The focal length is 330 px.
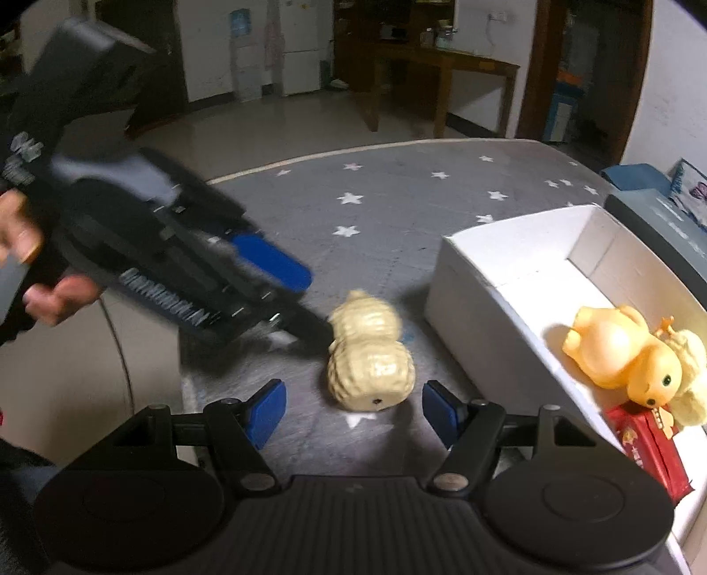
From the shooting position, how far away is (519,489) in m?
0.047

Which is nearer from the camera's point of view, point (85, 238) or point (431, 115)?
point (85, 238)

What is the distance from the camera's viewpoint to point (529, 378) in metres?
0.135

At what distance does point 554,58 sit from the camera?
5.011ft

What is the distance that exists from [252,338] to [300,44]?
4.224m

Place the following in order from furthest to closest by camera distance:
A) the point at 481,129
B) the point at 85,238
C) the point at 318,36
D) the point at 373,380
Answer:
the point at 318,36 → the point at 481,129 → the point at 373,380 → the point at 85,238

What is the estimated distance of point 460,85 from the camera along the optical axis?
2.258 metres

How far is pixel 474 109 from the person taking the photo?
2.273 metres

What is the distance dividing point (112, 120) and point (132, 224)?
71 mm

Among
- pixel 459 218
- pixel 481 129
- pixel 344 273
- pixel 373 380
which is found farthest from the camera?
pixel 481 129

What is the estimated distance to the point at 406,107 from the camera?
304.5cm

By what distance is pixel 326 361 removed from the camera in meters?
0.202

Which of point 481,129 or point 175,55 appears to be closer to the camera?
point 481,129

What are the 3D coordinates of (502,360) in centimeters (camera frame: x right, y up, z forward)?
(7.5, -2.8, 15.2)

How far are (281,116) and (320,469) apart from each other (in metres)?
3.367

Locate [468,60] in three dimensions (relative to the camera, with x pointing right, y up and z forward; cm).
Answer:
(72.1, 153.0, 153.8)

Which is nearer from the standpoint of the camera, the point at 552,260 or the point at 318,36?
the point at 552,260

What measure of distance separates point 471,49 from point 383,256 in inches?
109.66

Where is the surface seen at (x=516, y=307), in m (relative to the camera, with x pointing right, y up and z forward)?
(0.125, -0.002, 0.230)

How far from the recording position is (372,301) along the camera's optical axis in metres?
0.184

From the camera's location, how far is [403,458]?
6.30 inches

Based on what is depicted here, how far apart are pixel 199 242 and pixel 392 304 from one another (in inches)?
5.73

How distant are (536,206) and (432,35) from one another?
8.025 feet
